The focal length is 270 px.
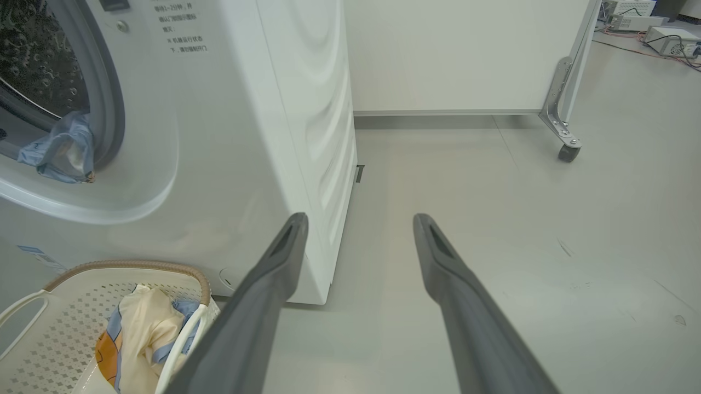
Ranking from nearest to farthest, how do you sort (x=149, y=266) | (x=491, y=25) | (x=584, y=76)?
(x=149, y=266), (x=491, y=25), (x=584, y=76)

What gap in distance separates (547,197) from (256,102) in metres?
0.682

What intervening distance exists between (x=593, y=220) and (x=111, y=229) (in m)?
0.876

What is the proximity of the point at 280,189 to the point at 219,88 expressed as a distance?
107mm

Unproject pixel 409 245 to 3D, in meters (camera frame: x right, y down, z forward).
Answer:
(0.127, 0.106, 0.556)

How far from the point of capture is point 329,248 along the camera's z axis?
0.468 meters

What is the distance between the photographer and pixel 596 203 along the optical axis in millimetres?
593

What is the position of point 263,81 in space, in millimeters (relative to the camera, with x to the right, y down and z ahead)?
(-72, -96, 226)

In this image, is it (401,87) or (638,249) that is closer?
(638,249)

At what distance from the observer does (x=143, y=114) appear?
0.821 ft

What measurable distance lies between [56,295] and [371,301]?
49.5cm

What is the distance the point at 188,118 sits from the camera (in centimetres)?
22.8

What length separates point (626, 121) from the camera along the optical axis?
0.840 metres

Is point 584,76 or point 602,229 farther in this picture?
point 584,76

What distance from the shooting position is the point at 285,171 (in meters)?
0.276

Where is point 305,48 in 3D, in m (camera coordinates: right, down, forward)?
(-0.052, -0.176, 0.323)

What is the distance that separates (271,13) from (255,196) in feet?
0.564

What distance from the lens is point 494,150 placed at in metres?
0.785

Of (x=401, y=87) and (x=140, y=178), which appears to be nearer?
(x=140, y=178)

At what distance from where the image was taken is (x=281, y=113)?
0.263 metres

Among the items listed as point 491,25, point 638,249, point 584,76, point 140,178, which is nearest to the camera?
point 140,178

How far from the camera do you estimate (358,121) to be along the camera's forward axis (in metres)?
0.997

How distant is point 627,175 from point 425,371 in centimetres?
71.7
